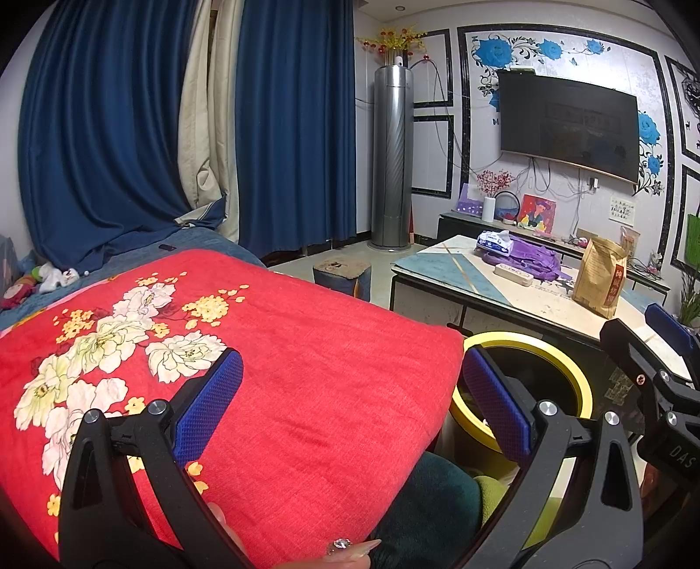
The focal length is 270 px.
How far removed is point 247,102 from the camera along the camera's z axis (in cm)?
149.3

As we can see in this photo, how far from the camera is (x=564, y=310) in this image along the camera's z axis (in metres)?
0.671

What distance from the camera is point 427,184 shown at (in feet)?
8.008

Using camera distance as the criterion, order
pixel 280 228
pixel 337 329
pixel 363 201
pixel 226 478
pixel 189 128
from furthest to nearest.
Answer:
1. pixel 363 201
2. pixel 280 228
3. pixel 189 128
4. pixel 337 329
5. pixel 226 478

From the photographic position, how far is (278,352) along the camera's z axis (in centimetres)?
31.4

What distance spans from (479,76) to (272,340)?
2632 mm

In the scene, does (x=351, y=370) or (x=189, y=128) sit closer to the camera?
(x=351, y=370)

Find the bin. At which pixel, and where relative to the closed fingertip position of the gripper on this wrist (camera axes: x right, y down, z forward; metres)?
(572, 376), offset (0.391, 0.137, 0.198)

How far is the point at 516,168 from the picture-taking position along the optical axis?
5.825 feet

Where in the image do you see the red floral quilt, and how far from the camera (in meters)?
(285, 360), 0.300 meters

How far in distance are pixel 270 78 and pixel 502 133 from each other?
6.076ft

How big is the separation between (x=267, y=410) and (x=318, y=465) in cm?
7.5

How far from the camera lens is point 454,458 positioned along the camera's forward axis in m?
0.318

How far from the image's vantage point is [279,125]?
5.682 ft

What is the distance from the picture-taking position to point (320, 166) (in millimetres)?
2102

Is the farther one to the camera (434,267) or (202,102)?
(202,102)

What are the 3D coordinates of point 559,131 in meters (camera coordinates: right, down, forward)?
(1.591, -1.120, 1.343)

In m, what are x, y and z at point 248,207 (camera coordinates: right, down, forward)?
(-0.731, -0.515, 1.805)

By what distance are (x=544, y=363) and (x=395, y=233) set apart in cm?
219.4
